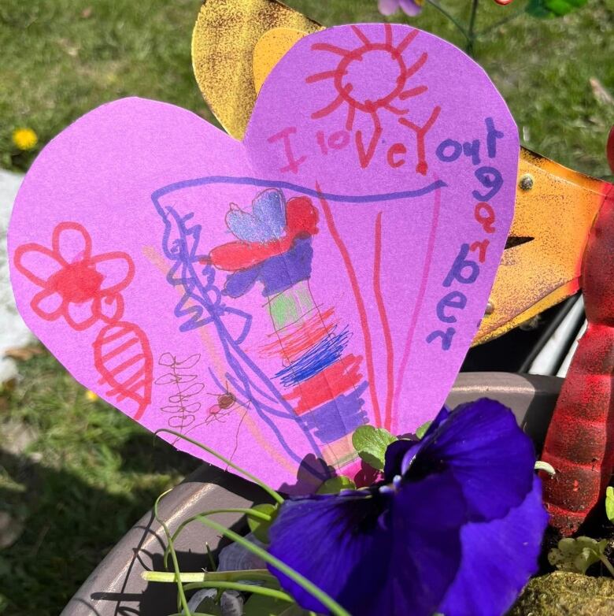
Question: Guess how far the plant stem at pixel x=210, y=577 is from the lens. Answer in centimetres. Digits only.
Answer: 28.3

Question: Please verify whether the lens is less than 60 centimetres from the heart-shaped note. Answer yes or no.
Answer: yes

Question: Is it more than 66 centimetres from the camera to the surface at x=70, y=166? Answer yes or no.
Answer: no

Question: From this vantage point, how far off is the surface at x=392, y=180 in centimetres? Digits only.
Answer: 29.3

